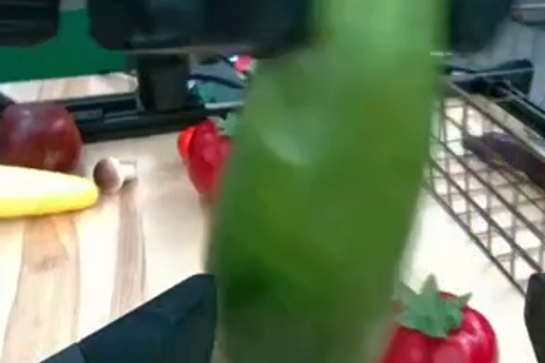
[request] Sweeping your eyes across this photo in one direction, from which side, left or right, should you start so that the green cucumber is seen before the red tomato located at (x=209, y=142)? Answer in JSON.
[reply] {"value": "right"}
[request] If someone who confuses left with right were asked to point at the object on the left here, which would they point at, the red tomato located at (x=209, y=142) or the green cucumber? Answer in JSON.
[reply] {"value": "the green cucumber"}
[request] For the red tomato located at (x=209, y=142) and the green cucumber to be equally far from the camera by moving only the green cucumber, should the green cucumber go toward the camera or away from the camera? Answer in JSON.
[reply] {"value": "away from the camera"}
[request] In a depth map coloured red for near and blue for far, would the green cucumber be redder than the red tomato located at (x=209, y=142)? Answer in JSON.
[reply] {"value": "yes"}
